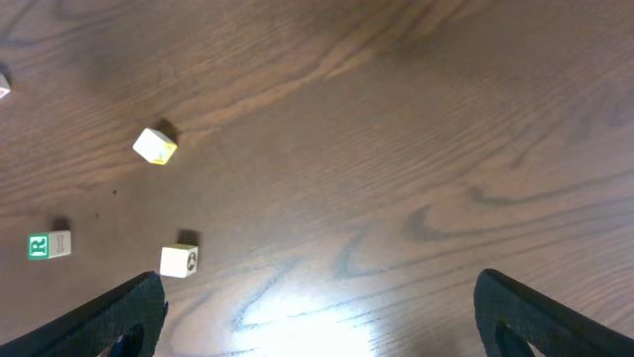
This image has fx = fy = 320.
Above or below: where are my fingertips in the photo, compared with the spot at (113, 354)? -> In the photo, the fingertips are above the spot at (113, 354).
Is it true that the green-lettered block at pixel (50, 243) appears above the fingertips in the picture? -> Yes.
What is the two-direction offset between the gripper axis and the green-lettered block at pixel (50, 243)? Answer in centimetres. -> It's 32.1 cm to the left and 16.1 cm down in the gripper's frame.
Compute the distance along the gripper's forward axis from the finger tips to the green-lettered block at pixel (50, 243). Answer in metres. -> About 0.242 m, forward only.
